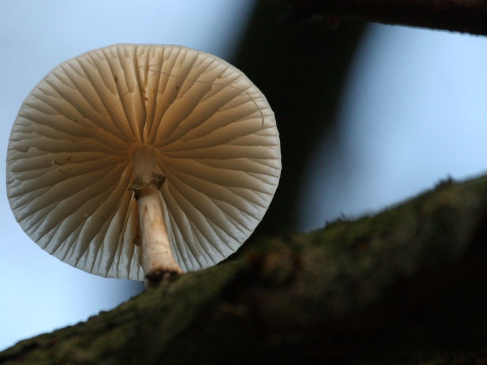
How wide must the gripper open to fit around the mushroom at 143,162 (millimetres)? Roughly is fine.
53 mm
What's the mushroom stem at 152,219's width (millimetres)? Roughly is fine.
4 mm
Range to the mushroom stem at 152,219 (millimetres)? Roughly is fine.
132 mm
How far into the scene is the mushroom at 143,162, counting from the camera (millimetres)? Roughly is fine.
143 mm
